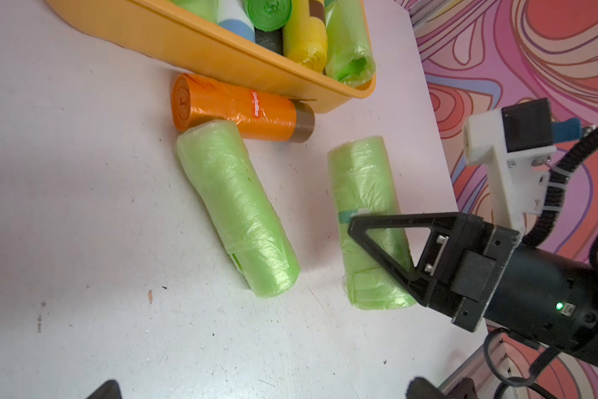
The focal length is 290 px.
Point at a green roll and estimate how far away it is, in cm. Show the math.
Location: (212, 152)
Edge pixels: (199, 125), (277, 294)
Size in the image = √((277 - 199)² + (294 - 125)²) = 186 px
Physical size ≈ 14.3 cm
Distance from the camera = focal length × physical size / size in the image = 290 × 14.3 / 186 = 22.3 cm
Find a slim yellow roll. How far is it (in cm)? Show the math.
Location: (304, 31)
Edge pixels: (283, 27), (325, 27)
Size in the image = 325 - 283 = 42 px
Physical size ≈ 4.0 cm
Distance from the camera = focal length × physical size / size in the image = 290 × 4.0 / 42 = 27.6 cm
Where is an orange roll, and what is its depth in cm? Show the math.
Location: (269, 116)
Edge pixels: (171, 101), (313, 116)
Size in the image = √((313 - 171)² + (116 - 101)²) = 143 px
Physical size ≈ 14.7 cm
Distance from the camera = focal length × physical size / size in the image = 290 × 14.7 / 143 = 29.8 cm
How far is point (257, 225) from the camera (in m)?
0.236
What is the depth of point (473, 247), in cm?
19.0
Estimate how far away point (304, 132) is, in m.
0.311
